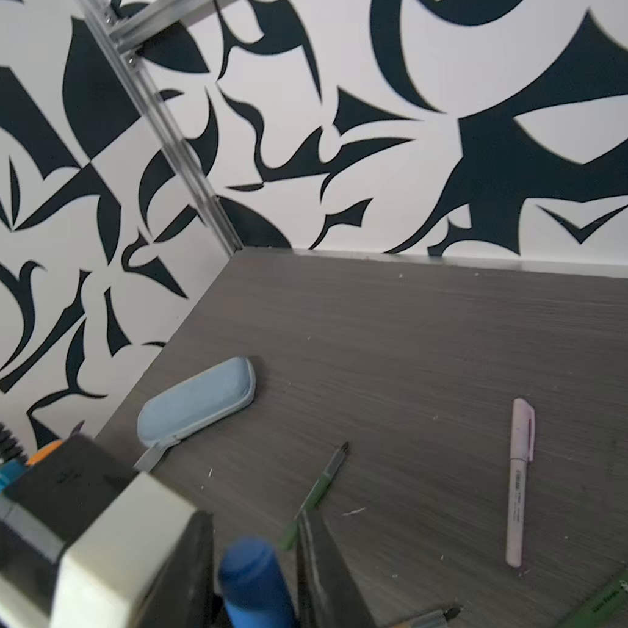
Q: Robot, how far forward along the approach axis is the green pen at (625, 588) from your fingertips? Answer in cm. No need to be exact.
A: 11 centimeters or so.
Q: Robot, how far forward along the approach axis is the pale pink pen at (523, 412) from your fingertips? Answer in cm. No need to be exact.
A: 24 centimeters or so.
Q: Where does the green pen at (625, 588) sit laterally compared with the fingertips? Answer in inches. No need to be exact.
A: About 10 inches right.
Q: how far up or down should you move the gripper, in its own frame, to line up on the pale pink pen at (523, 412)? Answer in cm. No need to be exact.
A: Go 18 centimeters down.
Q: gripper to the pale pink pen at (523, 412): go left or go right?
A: It's right for the pale pink pen at (523, 412).
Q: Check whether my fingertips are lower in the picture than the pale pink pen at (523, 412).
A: Yes.
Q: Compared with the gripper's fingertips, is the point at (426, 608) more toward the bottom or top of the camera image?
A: The point at (426, 608) is nearer the bottom of the camera image than the gripper's fingertips.
